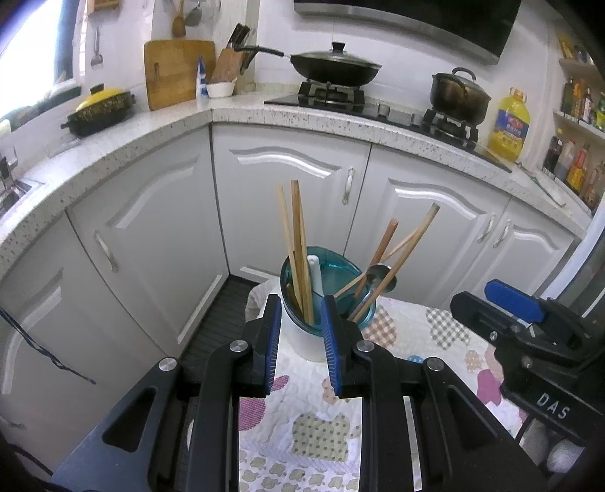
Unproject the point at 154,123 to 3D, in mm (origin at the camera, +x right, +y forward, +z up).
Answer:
(-340, 414, 291)

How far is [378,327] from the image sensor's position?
14.91 inches

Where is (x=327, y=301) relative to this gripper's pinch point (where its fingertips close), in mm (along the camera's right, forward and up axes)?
(14, -16, 8)

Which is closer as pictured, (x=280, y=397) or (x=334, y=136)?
(x=280, y=397)

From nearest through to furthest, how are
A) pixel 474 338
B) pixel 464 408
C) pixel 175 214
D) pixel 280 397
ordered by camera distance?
pixel 464 408 → pixel 280 397 → pixel 474 338 → pixel 175 214

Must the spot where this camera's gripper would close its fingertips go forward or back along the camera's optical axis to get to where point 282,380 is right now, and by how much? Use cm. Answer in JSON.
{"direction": "forward", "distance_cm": 17.0}

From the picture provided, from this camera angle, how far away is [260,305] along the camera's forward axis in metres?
0.54

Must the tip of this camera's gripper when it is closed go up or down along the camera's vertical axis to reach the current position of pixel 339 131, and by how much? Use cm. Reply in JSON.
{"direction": "up", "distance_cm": 30.4}

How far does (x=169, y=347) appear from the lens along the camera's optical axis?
639mm

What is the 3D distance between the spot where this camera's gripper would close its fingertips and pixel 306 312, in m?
0.19

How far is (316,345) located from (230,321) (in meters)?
0.71

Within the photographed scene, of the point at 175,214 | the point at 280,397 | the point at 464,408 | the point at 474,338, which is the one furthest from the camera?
the point at 175,214

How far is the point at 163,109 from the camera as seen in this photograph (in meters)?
0.60

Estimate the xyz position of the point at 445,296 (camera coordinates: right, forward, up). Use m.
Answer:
(0.558, 0.750, -0.185)

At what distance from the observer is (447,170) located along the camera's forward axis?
1.571ft

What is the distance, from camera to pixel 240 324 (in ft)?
2.92

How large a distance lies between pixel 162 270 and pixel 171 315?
6.84 inches

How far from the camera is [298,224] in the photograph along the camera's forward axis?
0.28 m

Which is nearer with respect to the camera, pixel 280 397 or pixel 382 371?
pixel 382 371

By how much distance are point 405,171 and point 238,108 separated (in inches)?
17.97

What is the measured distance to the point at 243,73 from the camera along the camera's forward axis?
30.12 inches

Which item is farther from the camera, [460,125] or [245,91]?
[245,91]

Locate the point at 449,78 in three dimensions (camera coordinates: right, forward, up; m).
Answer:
(0.466, 0.465, 0.526)

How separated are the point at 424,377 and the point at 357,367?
2.5 centimetres

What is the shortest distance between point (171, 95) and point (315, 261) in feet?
2.75

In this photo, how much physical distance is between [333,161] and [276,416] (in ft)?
1.84

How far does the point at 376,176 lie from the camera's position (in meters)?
0.56
